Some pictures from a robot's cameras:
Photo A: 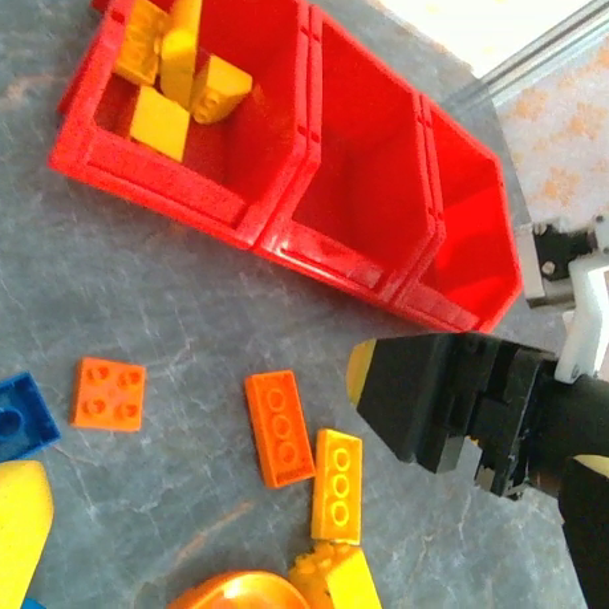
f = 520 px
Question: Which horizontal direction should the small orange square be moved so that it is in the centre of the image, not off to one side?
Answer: right

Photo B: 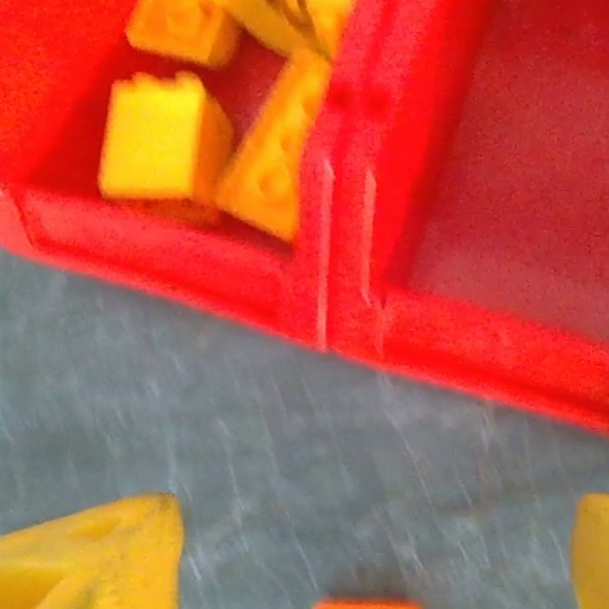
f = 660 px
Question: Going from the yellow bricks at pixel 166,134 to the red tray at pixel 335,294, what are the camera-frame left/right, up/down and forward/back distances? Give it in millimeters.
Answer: 58 millimeters right; 51 millimeters down; 36 millimeters back

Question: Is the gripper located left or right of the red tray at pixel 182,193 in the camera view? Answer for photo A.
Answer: right

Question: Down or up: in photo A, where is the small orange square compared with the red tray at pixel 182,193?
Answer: down

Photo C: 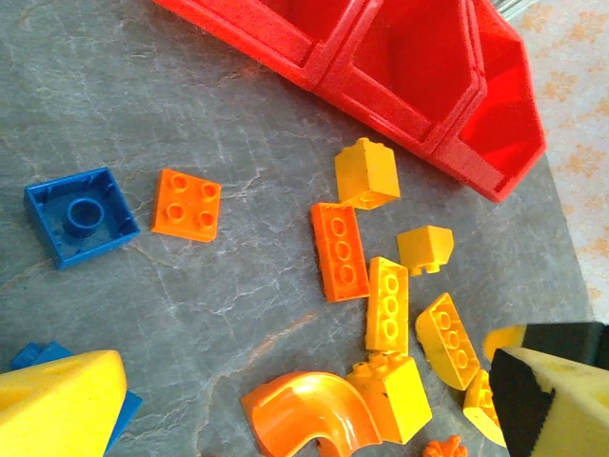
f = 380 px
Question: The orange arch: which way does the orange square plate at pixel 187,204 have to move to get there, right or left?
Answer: right

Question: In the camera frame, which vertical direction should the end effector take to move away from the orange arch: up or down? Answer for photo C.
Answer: up

